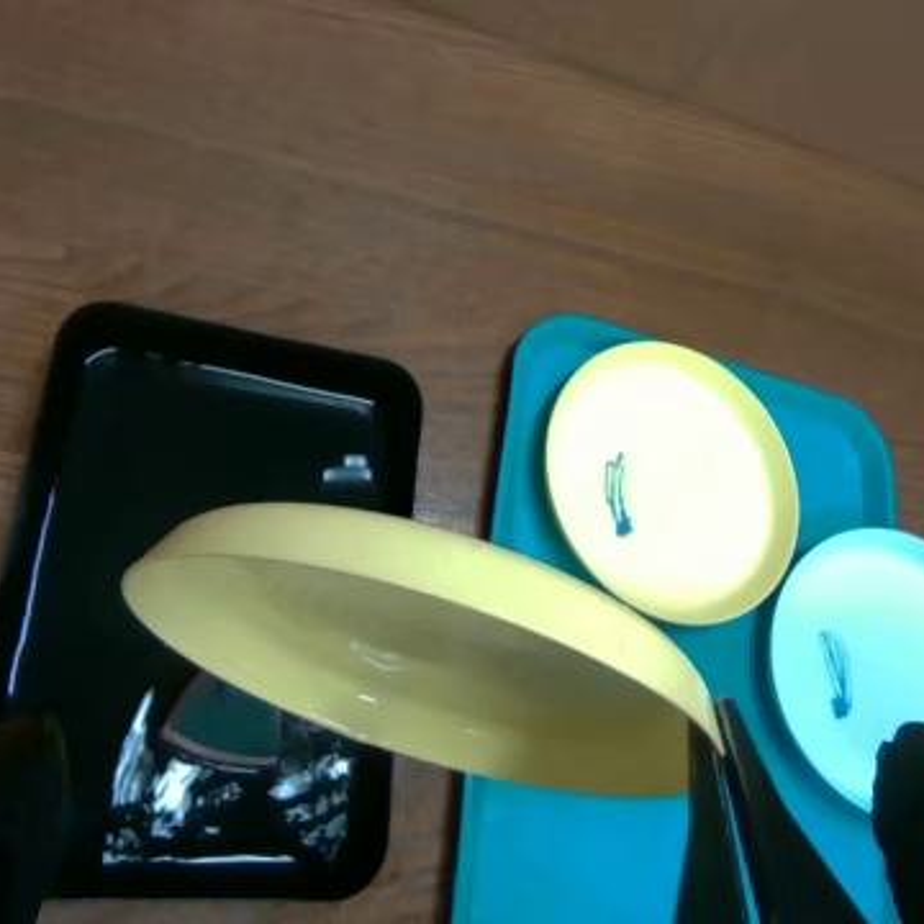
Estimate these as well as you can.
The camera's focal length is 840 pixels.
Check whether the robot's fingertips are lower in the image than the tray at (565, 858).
No.

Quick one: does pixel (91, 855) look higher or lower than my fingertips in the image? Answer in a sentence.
Pixel (91, 855) is lower in the image.

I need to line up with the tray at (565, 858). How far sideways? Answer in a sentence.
Measured sideways from the fingers, the position of the tray at (565, 858) is 5.0 centimeters to the right.

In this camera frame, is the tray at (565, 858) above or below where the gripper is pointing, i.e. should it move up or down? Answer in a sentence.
From the wrist cam's viewpoint, getting the tool on the tray at (565, 858) means going down.

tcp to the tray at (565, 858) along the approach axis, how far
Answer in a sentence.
Projected onto the approach axis, the distance from the fingertips to the tray at (565, 858) comes to 24.1 centimeters.

